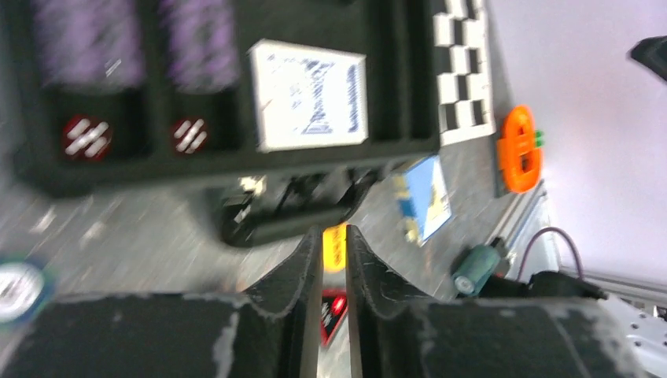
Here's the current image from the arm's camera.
Who is nearer to the camera, the red die at (86,131) or the red-and-black triangle marker? The red die
Find the depth of the small teal spool at (473,273). 18.2 inches
Does the small teal spool at (473,273) measure wider than 0.9 inches across? Yep
The small teal spool at (473,273): how long? 3.1 inches
